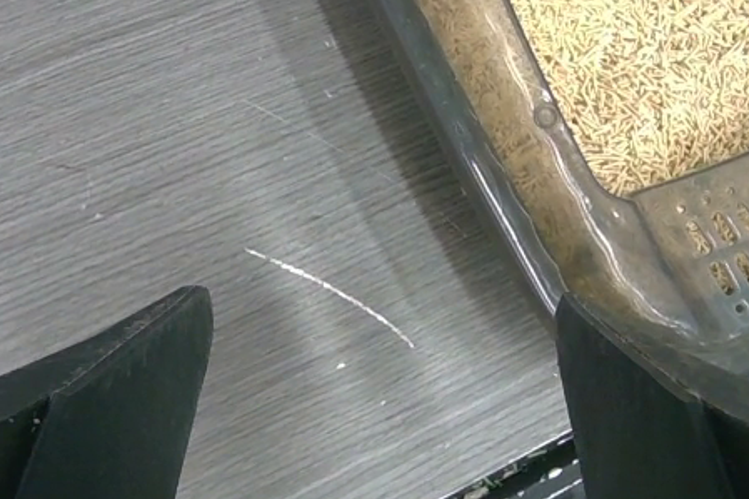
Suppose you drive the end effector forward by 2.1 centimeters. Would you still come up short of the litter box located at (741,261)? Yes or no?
Yes.
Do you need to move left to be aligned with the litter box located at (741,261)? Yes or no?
No.
